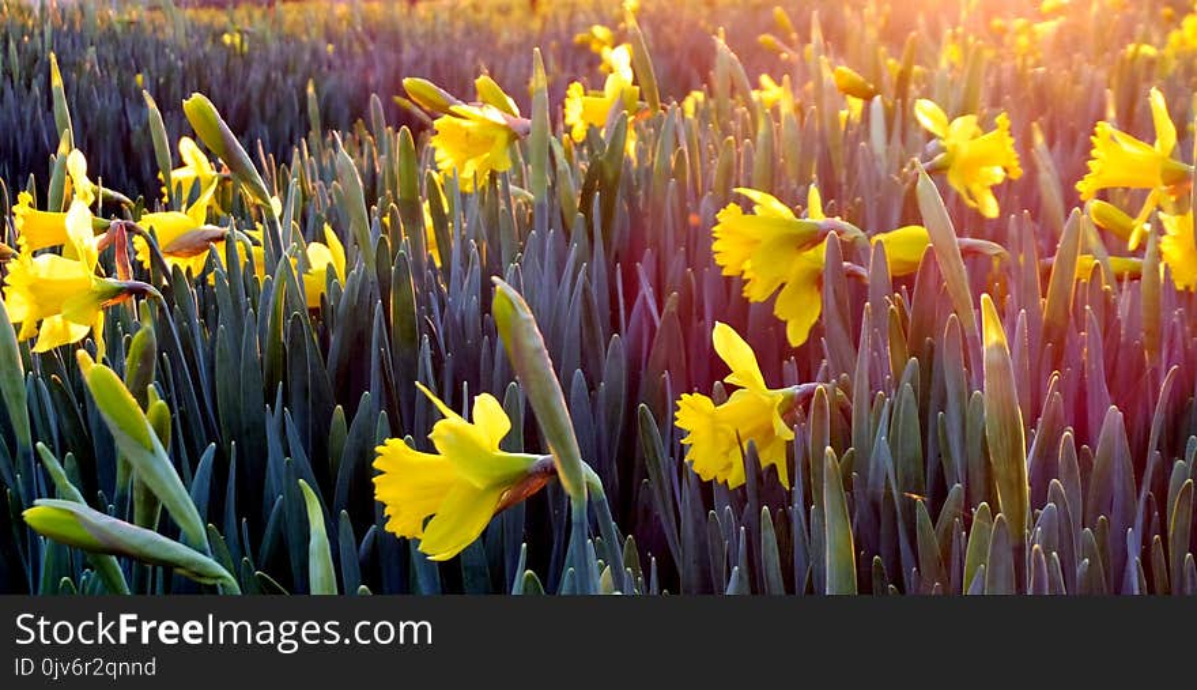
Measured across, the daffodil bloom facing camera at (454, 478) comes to 3.0 inches.
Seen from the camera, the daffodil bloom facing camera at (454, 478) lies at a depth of 30.5 inches.
